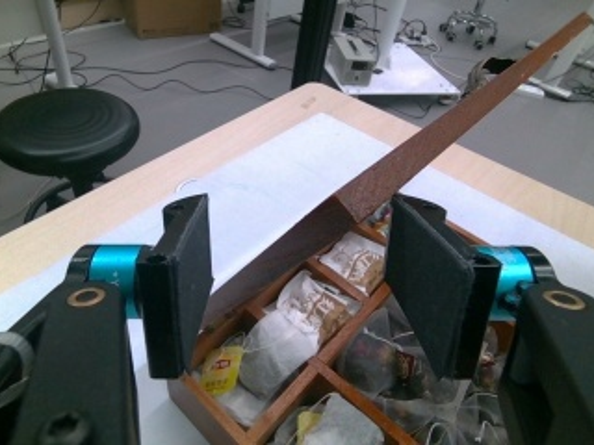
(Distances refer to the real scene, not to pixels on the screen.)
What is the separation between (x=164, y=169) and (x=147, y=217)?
10.1cm

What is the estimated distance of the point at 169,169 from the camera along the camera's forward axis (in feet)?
1.531

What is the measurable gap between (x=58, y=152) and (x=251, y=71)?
151.6 cm

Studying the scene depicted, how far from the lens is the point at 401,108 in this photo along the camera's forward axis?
6.655 ft

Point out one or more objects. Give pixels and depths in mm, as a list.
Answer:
- stool (64,130): 833 mm

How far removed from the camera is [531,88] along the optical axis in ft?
7.749

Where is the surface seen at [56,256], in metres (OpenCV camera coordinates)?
(-0.218, 0.031, 0.347)

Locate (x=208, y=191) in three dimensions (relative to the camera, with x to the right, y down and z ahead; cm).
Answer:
(-9.4, -3.2, 42.1)

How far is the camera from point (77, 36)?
213.9 cm

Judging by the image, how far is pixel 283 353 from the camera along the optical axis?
0.249m

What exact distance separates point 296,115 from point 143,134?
3.895 ft

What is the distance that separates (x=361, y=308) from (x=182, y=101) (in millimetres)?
1751

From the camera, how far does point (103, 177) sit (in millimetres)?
1029

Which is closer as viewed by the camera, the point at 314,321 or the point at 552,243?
the point at 314,321

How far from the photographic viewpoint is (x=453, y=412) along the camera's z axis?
246 millimetres

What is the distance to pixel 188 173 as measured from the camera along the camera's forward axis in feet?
1.525

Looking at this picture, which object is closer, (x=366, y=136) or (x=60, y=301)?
(x=60, y=301)

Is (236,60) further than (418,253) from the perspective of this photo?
Yes
